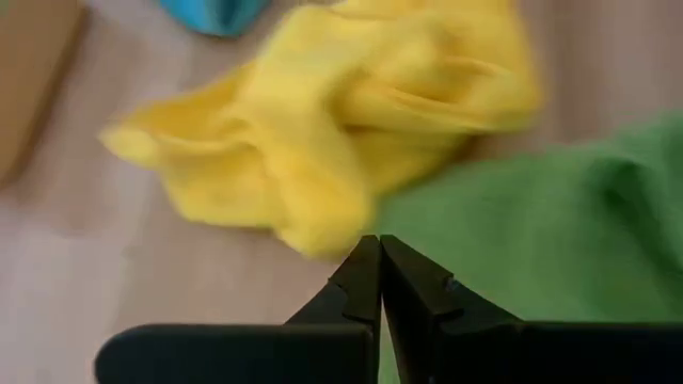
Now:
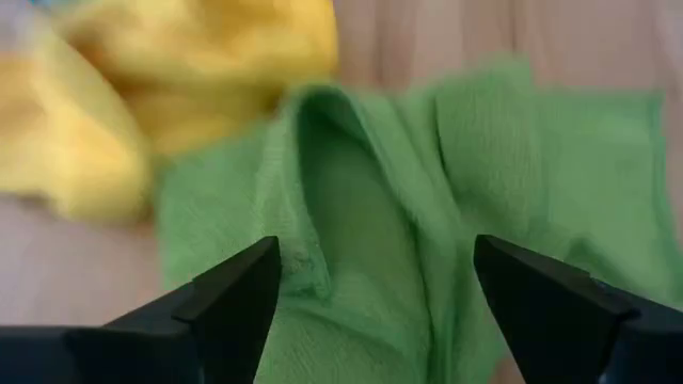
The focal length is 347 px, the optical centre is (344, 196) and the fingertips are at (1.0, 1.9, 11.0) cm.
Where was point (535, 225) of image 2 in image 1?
out of view
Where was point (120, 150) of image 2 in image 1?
[347, 191]
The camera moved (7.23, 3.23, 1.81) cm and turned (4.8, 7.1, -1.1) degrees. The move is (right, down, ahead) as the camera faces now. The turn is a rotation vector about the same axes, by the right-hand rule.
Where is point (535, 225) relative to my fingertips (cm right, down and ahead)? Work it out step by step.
In image 1: out of view, so can't triangulate
Depth by eye ≈ 13.1 cm
Right of the camera = (x − centre x) × depth ÷ focal length = (535 − 344) × 13.1 ÷ 347 = 7.2 cm
Down from the camera = (y − centre y) × depth ÷ focal length = (225 − 196) × 13.1 ÷ 347 = 1.1 cm
From the fingertips = (right, down, depth) − fingertips = (7.2, 1.1, 13.1) − (1.0, 1.9, 11.0) = (6.2, -0.8, 2.1) cm
Would closing now pinch that exact spot? no
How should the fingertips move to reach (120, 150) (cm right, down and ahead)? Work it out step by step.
In image 1: (347, 191)
Lens distortion: small
Without the rotation = (347, 191) rotated by (-4.8, -7.1, 1.1) degrees = (304, 220)
Disparity in x = 304 − 120 = 184 px
Pixels from centre = 304 − 344 = -40 px
Depth = (focal length × move right − pixels from centre × move ahead) ÷ disparity = (347 × 7.23 − (-40) × 1.81) ÷ 184 = (2508.81 − (-72.4)) ÷ 184 = 2581.21 ÷ 184 = 14.0 cm
Right of the camera ≈ -9.2 cm
Down from the camera ≈ -1.8 cm
From the fingertips = (right, down, depth) − fingertips = (-9.2, -1.8, 14.0) − (1.0, 1.9, 11.0) = (-10.2, -3.7, 3.0) cm
Would closing now pinch that exact spot? no
